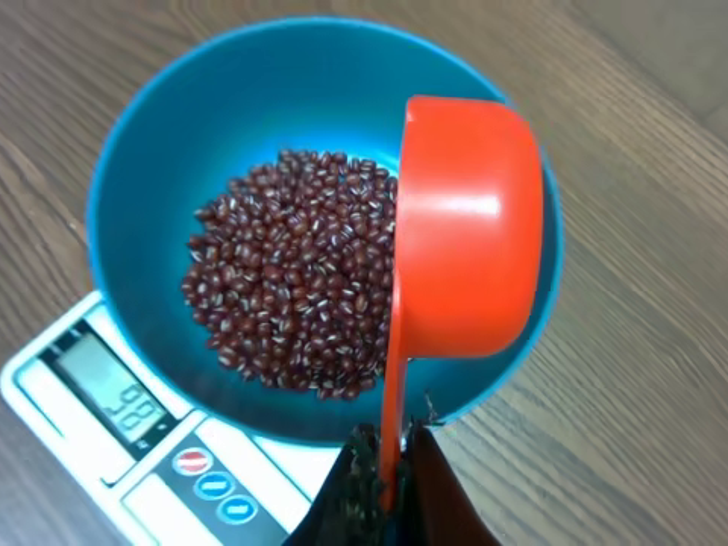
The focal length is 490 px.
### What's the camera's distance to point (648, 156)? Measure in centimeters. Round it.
Around 33 cm.

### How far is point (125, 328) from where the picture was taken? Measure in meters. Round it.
0.16 m, roughly.

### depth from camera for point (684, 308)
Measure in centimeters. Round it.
29 cm, roughly.

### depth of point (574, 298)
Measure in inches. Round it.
About 11 in.

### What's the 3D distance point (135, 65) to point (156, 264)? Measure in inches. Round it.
That's roughly 7 in.

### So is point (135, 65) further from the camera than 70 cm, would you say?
No

